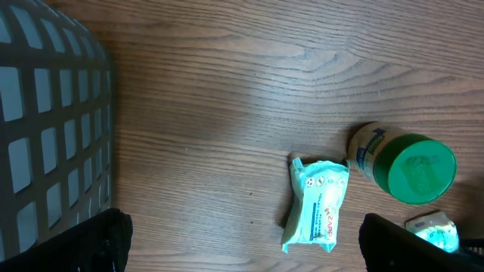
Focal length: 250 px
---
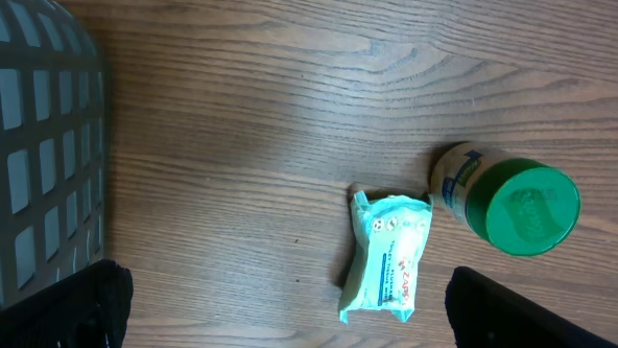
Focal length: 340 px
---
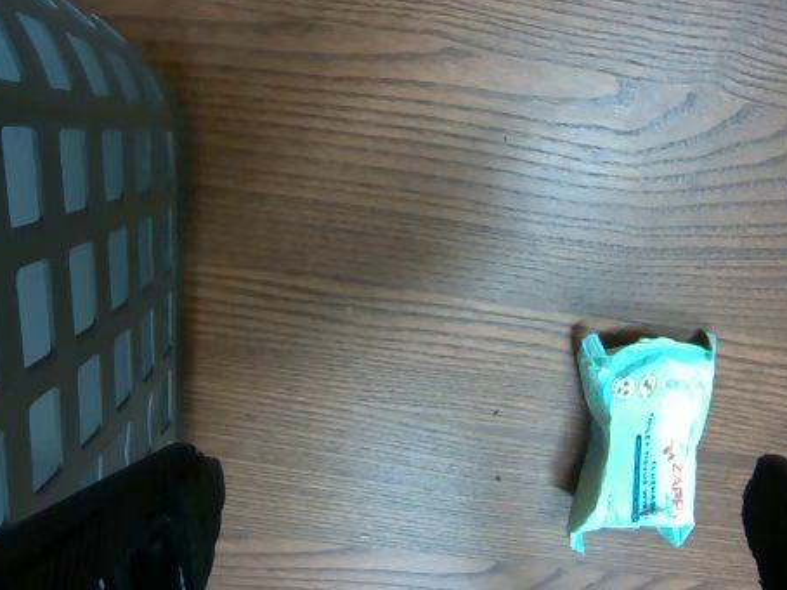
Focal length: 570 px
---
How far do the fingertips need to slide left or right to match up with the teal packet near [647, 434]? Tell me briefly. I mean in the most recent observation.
Probably 8.9 cm to the right.

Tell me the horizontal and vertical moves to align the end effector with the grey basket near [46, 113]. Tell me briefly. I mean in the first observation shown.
The offset is 10.9 cm to the left and 2.4 cm up.

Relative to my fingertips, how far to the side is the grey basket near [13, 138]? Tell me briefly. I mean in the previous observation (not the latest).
10.8 cm to the left, roughly.

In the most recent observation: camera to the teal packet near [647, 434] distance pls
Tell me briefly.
About 29.4 cm from the camera.

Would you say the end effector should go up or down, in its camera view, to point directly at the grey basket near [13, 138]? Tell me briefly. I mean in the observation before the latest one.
Nudge it up.

